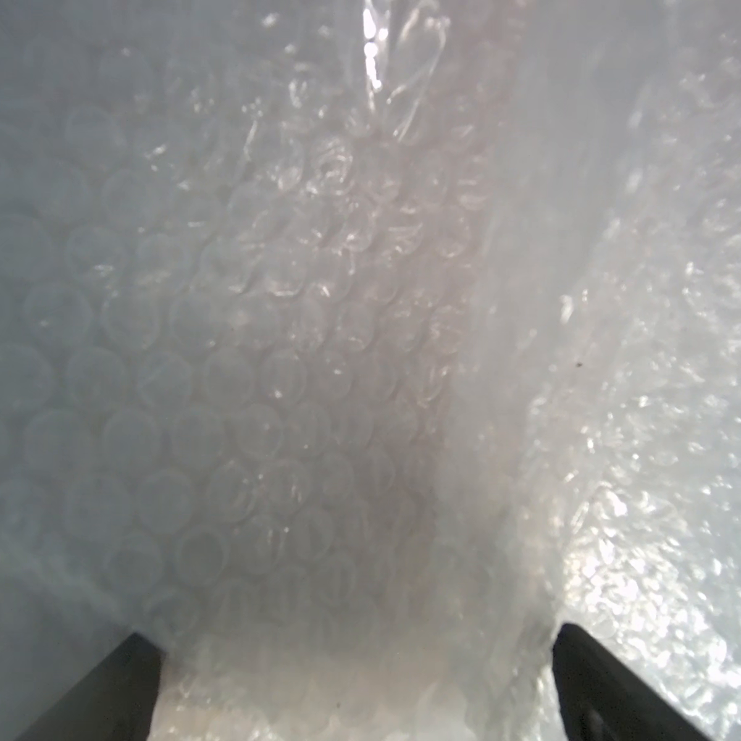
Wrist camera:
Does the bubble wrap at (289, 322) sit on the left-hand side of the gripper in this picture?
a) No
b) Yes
b)
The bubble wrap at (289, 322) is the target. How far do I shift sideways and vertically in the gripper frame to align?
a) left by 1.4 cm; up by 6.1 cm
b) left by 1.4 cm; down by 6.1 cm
a)
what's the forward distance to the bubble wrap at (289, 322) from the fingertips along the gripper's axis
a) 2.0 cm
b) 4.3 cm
a)
